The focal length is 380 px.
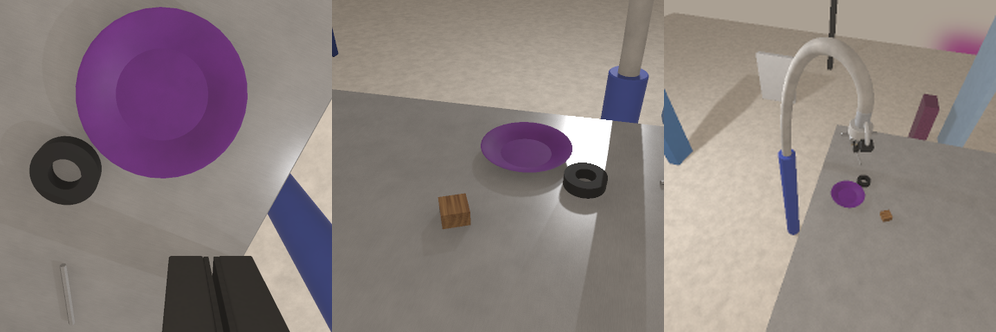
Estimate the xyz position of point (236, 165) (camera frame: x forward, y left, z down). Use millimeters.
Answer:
(389, -73, -1)

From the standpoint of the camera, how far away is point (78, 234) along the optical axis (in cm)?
41.6

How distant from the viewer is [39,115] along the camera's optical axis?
36.6 centimetres

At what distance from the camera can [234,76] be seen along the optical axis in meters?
0.338

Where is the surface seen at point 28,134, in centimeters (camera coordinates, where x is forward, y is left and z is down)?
(37.2, 13.4, -3.1)

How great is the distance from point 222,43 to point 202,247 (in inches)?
8.71

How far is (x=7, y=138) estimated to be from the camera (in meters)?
0.374

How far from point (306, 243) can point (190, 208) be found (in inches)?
11.08

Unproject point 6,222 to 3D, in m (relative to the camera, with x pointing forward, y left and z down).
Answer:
(0.409, 0.170, 0.060)

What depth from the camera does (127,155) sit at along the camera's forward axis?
14.45 inches

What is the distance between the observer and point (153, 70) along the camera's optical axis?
1.140ft

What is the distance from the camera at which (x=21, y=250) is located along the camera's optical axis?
1.386 feet

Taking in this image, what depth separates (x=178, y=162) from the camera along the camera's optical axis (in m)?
0.371

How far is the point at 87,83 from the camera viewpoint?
0.339m
